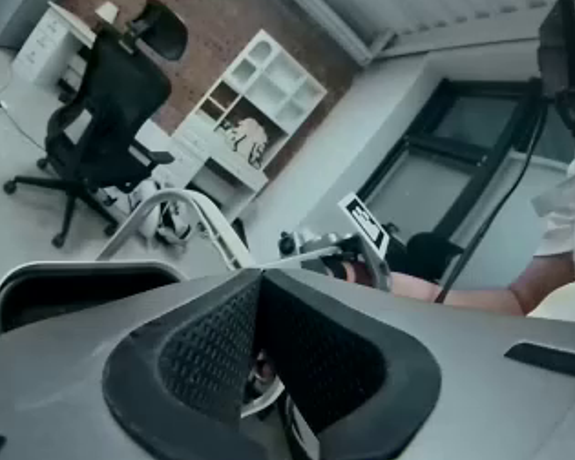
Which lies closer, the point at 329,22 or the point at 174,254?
the point at 174,254

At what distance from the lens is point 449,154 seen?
189.6 centimetres

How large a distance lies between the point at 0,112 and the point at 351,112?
10.375ft

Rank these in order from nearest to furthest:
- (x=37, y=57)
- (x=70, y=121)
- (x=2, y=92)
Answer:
(x=70, y=121), (x=2, y=92), (x=37, y=57)

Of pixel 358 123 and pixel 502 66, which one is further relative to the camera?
pixel 358 123

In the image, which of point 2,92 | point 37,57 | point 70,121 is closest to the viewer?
point 70,121

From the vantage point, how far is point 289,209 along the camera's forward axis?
269.6cm

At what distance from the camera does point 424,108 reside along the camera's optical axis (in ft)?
7.387

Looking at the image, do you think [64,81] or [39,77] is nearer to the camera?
[39,77]

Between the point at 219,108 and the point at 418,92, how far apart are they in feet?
6.496

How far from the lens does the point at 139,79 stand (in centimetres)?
91.8

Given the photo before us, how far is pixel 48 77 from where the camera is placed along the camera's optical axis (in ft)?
6.203

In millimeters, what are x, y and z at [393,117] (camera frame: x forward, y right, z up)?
(2221, 953, 928)

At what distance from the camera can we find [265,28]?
2489 mm

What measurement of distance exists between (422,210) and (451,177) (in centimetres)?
31.4

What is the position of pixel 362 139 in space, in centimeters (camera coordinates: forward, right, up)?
(234.3, 68.2, 77.1)

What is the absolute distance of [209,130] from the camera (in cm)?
240.8

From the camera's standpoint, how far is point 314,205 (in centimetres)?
240.1

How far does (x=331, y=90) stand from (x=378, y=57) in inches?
27.07

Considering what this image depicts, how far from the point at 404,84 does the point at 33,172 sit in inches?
117.76

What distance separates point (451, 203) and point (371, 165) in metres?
0.797

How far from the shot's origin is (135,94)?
959 mm

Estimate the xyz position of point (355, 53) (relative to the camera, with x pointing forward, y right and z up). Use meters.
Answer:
(2.681, 0.834, 1.942)
